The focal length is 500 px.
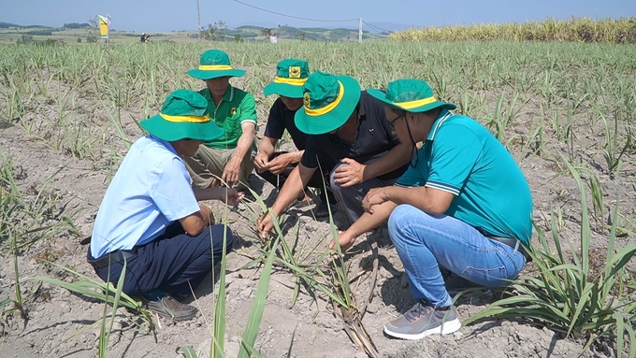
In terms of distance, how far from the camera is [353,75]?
5.13 metres

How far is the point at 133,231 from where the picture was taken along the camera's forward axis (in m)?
1.89

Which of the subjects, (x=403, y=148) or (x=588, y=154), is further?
(x=588, y=154)

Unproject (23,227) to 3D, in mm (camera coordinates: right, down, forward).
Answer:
(-1472, 243, 2480)

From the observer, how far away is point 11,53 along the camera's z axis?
20.3 ft

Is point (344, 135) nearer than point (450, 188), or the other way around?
point (450, 188)

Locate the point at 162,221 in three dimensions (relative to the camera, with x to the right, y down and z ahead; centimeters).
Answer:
(-61, 17, 195)

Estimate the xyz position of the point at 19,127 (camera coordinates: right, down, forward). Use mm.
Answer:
(-2401, -413, 3984)

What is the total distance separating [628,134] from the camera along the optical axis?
2885 millimetres

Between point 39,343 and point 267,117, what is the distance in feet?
8.78

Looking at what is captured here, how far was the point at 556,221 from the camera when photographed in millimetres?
2324

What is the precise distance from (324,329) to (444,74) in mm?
3677

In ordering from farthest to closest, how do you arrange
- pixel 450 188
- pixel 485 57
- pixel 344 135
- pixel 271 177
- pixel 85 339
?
1. pixel 485 57
2. pixel 271 177
3. pixel 344 135
4. pixel 85 339
5. pixel 450 188

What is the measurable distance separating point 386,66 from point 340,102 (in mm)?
3824

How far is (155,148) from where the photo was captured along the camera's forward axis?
1.81m

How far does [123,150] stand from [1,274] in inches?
55.9

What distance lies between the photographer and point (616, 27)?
15.4 meters

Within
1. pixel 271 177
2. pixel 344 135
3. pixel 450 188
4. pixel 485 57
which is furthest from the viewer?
pixel 485 57

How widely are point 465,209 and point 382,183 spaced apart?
25.9 inches

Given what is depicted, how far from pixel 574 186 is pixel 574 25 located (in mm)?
16053

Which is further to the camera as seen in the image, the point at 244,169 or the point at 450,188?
the point at 244,169

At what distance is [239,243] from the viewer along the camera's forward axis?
2469mm

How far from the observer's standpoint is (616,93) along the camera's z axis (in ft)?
13.9
